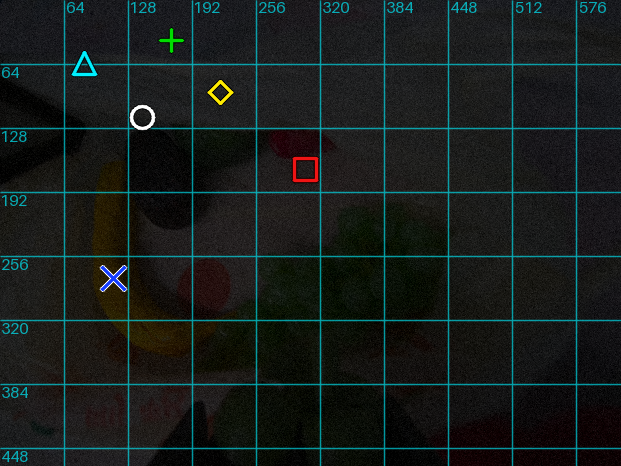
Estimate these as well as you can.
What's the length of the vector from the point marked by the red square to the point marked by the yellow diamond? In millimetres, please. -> 126
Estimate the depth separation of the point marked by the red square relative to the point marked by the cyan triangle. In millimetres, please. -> 116
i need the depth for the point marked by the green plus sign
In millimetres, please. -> 325
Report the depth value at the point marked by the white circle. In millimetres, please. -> 139
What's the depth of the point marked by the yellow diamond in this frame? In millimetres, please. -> 132
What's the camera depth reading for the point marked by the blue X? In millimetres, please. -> 203
